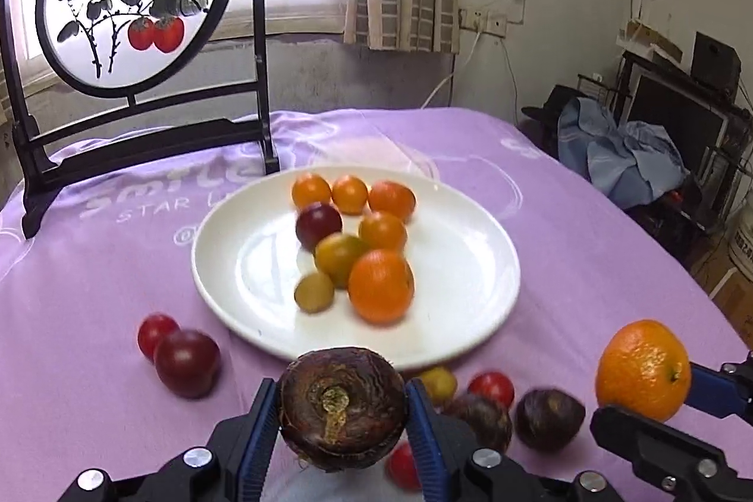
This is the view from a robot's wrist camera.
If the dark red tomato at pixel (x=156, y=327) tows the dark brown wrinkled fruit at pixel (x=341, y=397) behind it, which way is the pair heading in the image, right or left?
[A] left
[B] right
[A]

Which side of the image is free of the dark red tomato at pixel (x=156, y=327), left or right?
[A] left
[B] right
[B]

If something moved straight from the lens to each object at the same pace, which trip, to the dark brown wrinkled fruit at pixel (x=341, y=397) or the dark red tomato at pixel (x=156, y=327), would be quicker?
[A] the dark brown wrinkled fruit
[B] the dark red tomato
[A]

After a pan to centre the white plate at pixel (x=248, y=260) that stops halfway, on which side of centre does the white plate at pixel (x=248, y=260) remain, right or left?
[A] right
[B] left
[B]

